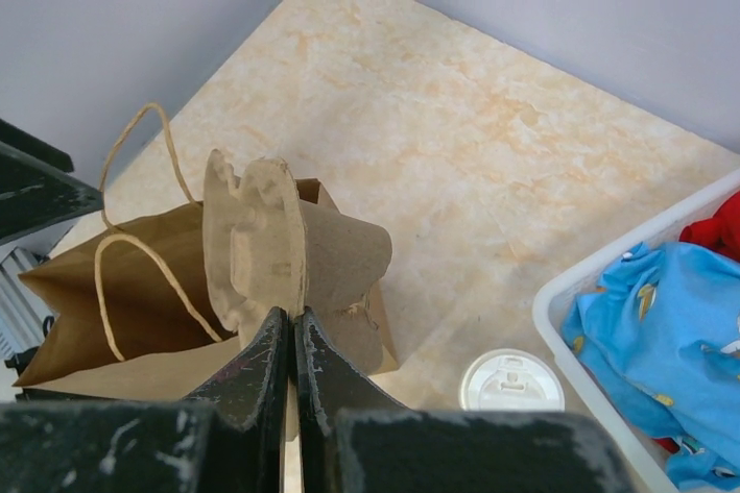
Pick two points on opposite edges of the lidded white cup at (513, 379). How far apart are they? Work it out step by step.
Actual size ≈ 8.1 cm
Edge pixels: (461, 379), (556, 379)
Size in the image = 556 − 461 = 95 px
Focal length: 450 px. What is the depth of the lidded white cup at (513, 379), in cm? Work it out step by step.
Depth = focal length × actual size ÷ size in the image = 450 × 8.1 ÷ 95 = 38.4 cm
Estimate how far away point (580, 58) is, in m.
0.582
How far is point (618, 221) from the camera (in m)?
0.536
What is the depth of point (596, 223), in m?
0.542
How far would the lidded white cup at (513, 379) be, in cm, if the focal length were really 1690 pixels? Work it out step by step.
Depth = focal length × actual size ÷ size in the image = 1690 × 8.1 ÷ 95 = 144.1 cm
